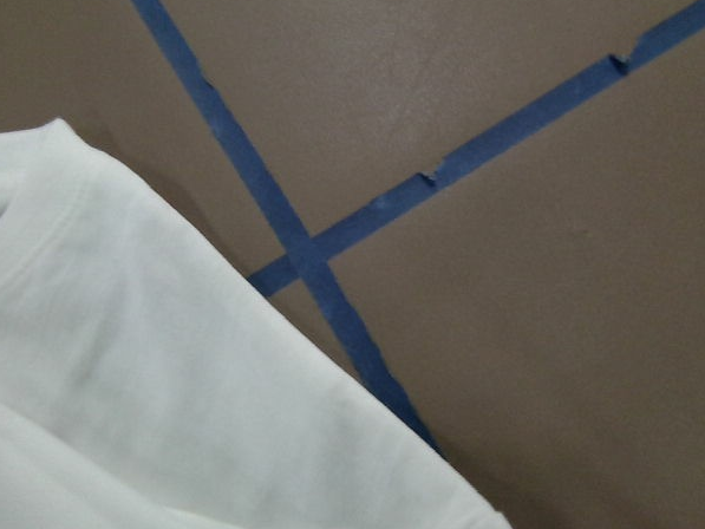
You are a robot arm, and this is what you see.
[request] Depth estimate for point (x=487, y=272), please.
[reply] 0.171 m
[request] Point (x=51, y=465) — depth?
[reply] 0.170 m
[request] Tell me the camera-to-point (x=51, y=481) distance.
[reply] 0.168 m
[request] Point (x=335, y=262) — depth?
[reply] 0.179 m
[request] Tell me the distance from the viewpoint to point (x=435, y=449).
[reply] 0.161 m
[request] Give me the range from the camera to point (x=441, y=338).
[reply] 0.168 m
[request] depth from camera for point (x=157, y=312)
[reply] 0.184 m
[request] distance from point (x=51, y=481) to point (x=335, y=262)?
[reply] 0.112 m
